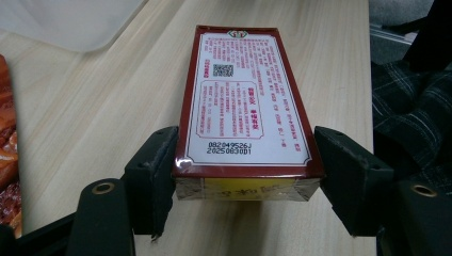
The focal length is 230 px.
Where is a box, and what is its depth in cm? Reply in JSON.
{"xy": [248, 157], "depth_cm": 8.0}
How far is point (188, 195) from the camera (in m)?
0.086
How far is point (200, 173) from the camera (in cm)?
7.6
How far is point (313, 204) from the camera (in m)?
0.137
